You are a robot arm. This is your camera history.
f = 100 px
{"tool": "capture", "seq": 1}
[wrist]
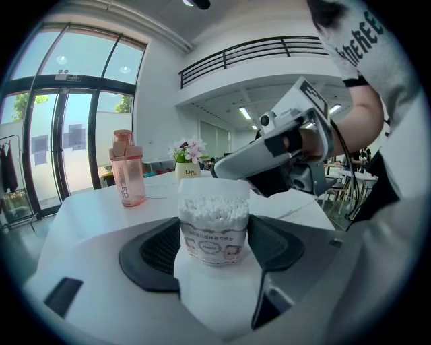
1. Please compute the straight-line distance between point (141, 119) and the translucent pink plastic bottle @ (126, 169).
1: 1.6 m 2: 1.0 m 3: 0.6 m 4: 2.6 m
4
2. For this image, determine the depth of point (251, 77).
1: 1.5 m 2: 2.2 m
1
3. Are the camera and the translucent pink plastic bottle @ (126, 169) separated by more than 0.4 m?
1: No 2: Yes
1
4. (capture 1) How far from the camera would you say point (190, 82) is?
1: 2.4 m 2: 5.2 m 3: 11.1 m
1
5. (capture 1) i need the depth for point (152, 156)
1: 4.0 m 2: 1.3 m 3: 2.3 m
3
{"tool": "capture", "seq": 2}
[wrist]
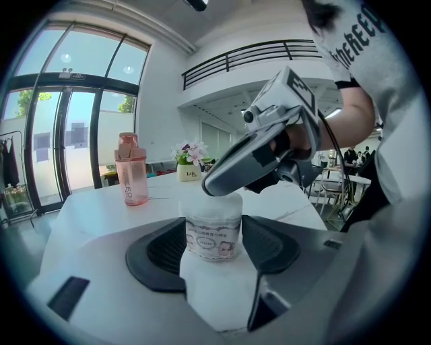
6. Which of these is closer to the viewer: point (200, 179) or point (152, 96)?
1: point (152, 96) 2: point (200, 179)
2
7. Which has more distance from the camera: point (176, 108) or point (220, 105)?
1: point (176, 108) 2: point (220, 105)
2
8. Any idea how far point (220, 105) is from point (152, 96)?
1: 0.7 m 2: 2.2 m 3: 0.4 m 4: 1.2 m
2
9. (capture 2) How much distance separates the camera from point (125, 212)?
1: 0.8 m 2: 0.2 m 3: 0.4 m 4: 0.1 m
2
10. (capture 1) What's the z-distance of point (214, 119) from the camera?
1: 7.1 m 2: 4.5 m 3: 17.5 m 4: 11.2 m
2
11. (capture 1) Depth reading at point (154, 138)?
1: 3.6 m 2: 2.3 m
2
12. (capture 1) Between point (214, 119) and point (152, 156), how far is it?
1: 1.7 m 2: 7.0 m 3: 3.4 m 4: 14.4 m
3
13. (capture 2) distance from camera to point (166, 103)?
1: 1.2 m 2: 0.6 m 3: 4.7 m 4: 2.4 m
4
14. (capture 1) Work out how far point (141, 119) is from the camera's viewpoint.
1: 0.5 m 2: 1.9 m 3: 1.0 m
2
